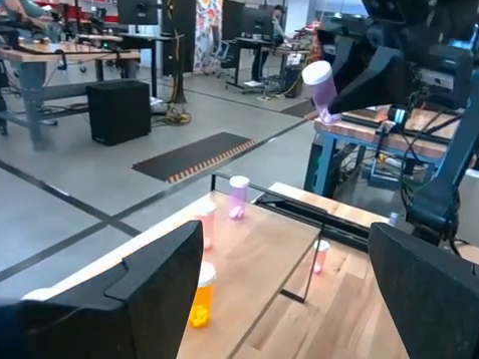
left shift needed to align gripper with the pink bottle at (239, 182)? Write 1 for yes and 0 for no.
1
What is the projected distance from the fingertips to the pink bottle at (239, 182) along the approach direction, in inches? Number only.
13.8
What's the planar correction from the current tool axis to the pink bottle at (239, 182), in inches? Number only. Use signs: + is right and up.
(-1.8, -4.2)
